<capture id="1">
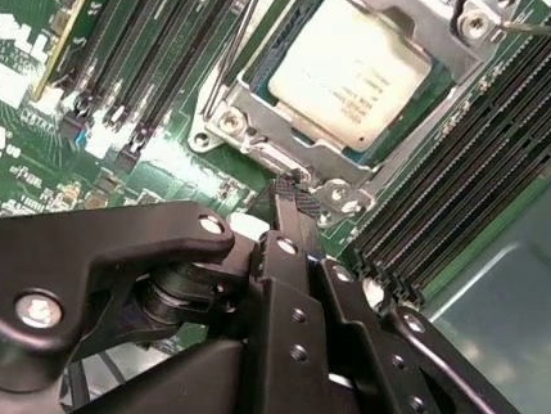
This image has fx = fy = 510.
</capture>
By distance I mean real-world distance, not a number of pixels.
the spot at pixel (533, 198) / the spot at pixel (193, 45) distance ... 5 inches
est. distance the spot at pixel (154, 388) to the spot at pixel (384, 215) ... 6 inches
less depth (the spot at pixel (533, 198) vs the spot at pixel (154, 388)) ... the spot at pixel (154, 388)
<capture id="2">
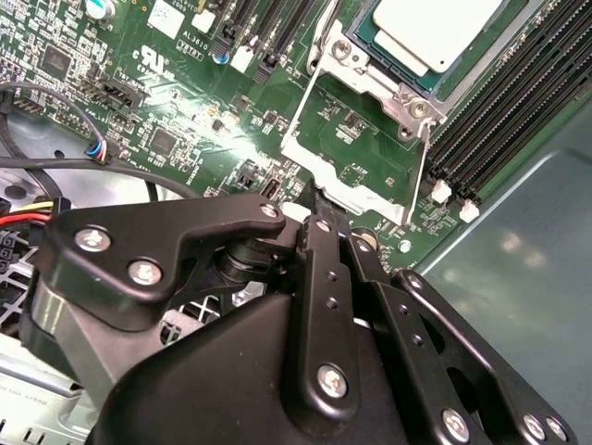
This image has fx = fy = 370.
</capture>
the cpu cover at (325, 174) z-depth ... 7 inches
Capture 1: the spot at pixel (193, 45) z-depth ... 7 inches
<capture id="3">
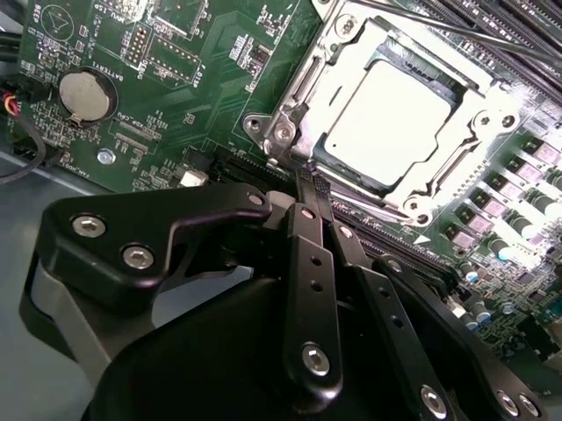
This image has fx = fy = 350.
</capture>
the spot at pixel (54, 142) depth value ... 6 inches
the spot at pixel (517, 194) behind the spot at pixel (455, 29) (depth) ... 1 inch
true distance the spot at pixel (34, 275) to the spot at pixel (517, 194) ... 7 inches
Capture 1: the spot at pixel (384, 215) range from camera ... 8 inches
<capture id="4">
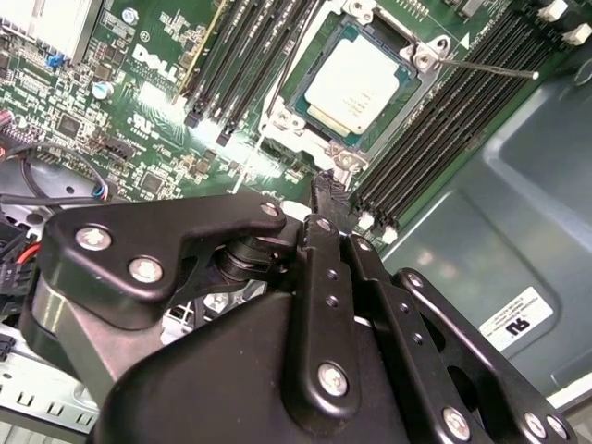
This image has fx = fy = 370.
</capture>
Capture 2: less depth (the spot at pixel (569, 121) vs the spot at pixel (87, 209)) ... the spot at pixel (87, 209)
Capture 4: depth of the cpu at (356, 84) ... 8 inches
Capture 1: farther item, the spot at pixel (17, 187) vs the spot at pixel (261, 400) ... the spot at pixel (17, 187)
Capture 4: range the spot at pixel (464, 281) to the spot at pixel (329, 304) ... 5 inches
